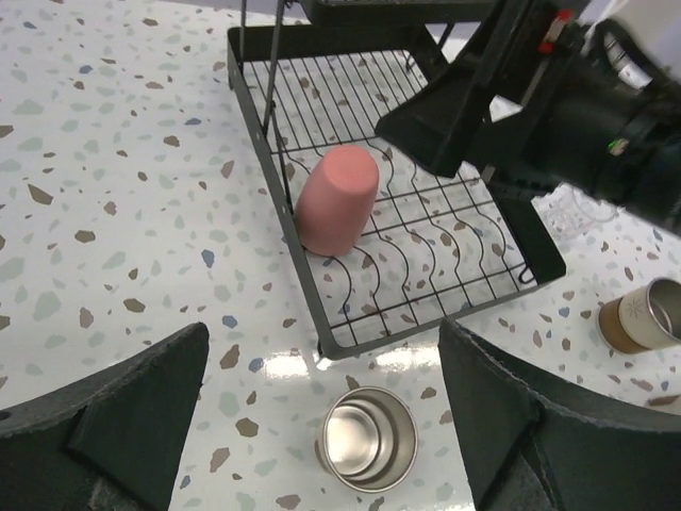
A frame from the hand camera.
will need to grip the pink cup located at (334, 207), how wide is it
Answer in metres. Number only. 0.066
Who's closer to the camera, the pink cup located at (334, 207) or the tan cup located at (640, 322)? pink cup
